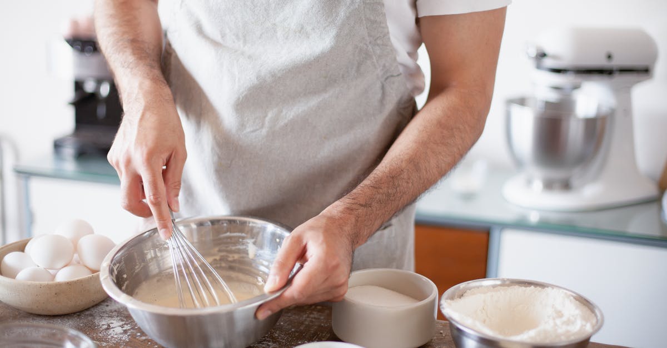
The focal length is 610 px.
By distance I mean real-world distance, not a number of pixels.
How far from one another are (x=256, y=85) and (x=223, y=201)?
0.19 metres

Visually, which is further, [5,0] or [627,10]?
[5,0]

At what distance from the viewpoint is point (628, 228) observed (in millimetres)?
1446

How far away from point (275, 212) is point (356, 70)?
248 millimetres

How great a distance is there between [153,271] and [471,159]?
131cm

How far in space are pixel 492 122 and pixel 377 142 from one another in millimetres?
1080

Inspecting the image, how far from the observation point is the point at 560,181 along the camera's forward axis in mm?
1562

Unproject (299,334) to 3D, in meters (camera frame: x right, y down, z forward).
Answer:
(-0.04, 0.19, 0.72)

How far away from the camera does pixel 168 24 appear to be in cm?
95

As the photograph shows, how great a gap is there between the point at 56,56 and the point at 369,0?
1.38 meters

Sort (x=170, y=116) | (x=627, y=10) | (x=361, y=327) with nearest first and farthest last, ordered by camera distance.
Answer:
(x=361, y=327) < (x=170, y=116) < (x=627, y=10)

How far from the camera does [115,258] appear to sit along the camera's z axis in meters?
0.71

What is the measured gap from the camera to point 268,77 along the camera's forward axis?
854 millimetres

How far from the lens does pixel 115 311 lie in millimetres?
772

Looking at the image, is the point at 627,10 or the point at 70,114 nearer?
the point at 627,10

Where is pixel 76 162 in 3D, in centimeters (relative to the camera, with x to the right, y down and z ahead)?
(-78, -3, 186)

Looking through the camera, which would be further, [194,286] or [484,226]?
[484,226]

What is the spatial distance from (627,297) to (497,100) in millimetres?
698

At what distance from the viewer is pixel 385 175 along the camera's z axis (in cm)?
78

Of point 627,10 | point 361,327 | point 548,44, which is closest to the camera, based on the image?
point 361,327

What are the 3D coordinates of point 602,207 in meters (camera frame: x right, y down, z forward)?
(0.69, 0.09, 1.56)

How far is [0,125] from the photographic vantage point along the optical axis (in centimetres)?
233

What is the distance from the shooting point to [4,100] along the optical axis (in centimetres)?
231
